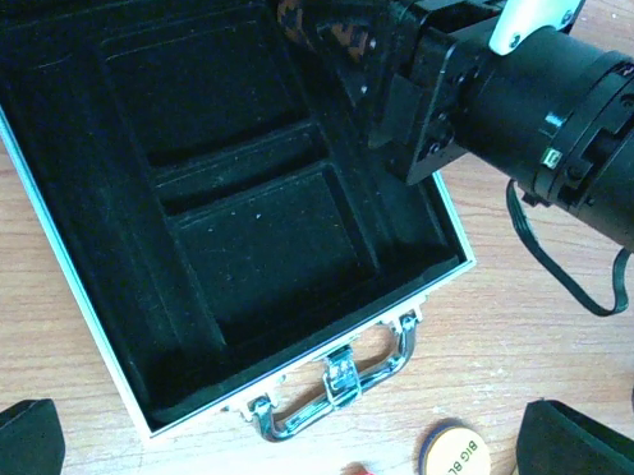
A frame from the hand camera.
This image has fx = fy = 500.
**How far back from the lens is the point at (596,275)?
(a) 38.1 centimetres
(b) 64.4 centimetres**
(a) 38.1 centimetres

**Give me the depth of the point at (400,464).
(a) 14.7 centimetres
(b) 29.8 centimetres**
(b) 29.8 centimetres

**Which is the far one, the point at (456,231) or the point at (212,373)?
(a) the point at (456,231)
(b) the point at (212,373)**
(a) the point at (456,231)

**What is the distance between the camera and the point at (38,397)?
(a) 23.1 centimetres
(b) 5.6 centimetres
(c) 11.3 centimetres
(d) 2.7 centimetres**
(a) 23.1 centimetres

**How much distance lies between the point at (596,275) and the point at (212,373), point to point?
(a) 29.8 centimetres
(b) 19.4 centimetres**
(a) 29.8 centimetres

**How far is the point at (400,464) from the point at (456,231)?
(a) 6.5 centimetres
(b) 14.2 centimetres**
(b) 14.2 centimetres

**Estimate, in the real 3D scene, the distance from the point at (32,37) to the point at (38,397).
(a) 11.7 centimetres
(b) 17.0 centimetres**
(b) 17.0 centimetres

